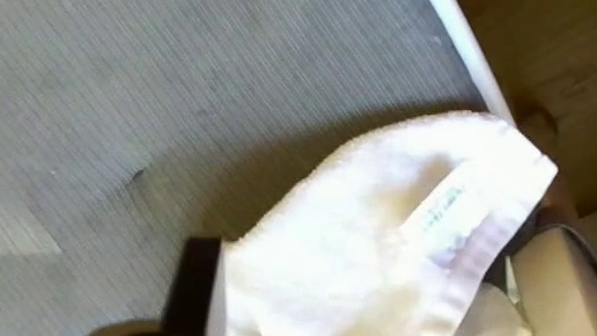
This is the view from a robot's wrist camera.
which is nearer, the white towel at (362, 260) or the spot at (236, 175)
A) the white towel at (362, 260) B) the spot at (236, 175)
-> A
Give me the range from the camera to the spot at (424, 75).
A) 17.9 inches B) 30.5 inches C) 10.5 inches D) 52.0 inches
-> A
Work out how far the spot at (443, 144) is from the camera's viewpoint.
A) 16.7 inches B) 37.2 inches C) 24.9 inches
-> A
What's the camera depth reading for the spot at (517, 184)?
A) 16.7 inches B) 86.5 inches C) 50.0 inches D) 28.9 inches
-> A
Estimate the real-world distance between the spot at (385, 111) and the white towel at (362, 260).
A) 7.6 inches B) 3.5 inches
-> B
